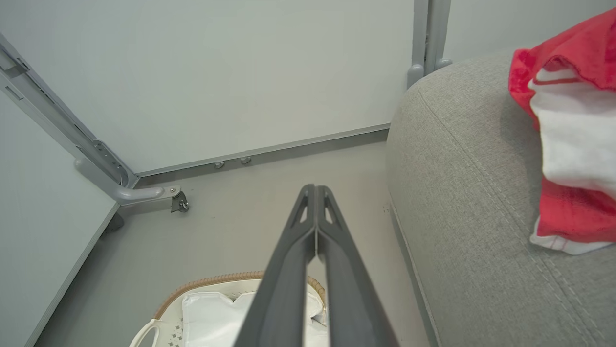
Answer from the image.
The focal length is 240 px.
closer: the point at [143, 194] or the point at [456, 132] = The point at [456, 132]
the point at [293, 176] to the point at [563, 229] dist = 0.607 metres
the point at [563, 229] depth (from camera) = 0.134 metres
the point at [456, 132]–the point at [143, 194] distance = 0.778 metres
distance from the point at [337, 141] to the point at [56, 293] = 0.813 metres
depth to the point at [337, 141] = 0.776 metres
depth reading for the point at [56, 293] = 0.515 metres
